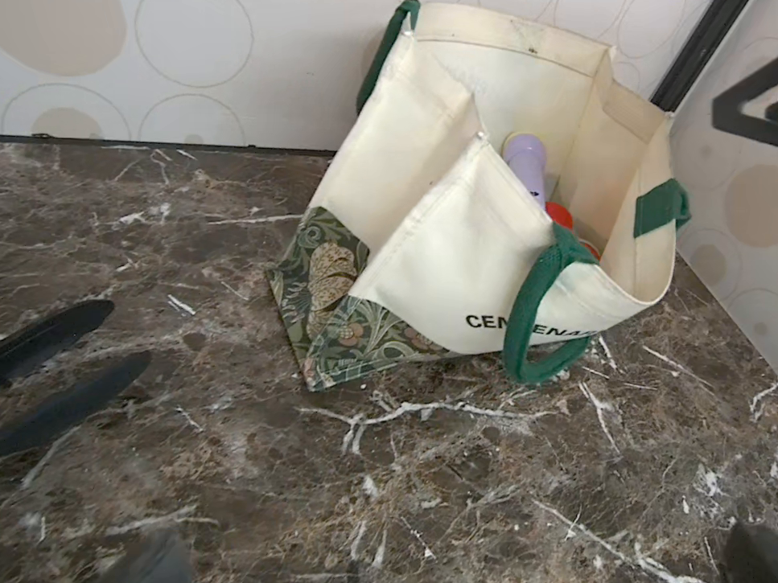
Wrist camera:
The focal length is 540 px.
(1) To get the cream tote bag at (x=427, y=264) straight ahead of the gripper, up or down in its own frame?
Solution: down
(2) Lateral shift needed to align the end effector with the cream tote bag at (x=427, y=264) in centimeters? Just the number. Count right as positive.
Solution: -1.8
